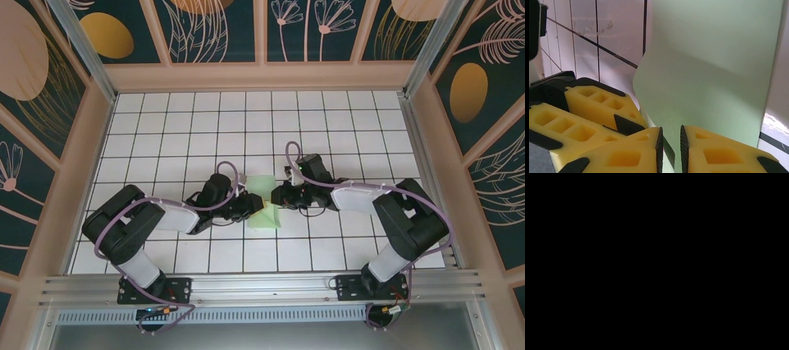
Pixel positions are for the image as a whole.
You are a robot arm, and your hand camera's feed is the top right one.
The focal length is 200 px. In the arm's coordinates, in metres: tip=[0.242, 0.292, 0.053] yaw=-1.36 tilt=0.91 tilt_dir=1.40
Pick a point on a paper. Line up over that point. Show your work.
Paper: pixel (719, 39)
Spot straight below the gripper: (726, 111)
Gap right in the image ≈ -0.004 m
Gap up in the image ≈ 0.042 m
Image right, in the arm's axes = (cos(yaw), sin(yaw)) = (cos(-1.36), sin(-1.36)) = (0.209, -0.978)
Image up, in the arm's axes = (-sin(yaw), cos(yaw)) = (0.978, 0.209)
Move = gap right × image right + gap up × image up = -0.004 × (0.209, -0.978) + 0.042 × (0.978, 0.209) = (0.040, 0.013) m
Goal = tip + move = (0.242, 0.292) + (0.040, 0.013) = (0.282, 0.305) m
Length of the move = √(0.040² + 0.013²) = 0.042 m
Already lined up (within 0.02 m)? 0.042 ≥ 0.02, so no
